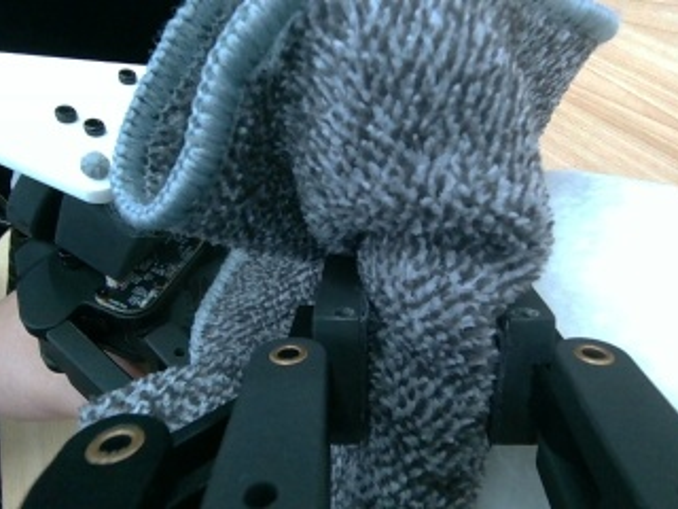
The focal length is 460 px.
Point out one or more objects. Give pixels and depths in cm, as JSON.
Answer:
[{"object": "grey terry cloth", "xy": [405, 191], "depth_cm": 7.1}]

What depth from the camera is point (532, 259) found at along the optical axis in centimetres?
7.2

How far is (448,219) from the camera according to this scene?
0.230 ft

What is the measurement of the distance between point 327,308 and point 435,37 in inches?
1.75

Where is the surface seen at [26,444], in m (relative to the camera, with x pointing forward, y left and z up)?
(0.279, 0.179, -0.109)

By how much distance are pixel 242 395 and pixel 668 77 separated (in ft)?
0.938

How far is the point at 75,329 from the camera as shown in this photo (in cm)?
13.3

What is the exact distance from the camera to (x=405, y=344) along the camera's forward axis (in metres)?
0.075

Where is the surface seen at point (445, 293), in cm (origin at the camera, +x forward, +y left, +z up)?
(7.2, -1.7, -0.6)

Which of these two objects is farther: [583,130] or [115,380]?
[583,130]

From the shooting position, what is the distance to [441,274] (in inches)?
2.86

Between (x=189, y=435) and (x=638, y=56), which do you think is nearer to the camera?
(x=189, y=435)

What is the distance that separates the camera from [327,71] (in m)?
0.069

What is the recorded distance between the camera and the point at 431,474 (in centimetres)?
7.6

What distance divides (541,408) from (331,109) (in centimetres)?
5.8

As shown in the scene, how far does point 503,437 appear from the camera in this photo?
7.6cm

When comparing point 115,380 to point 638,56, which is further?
point 638,56
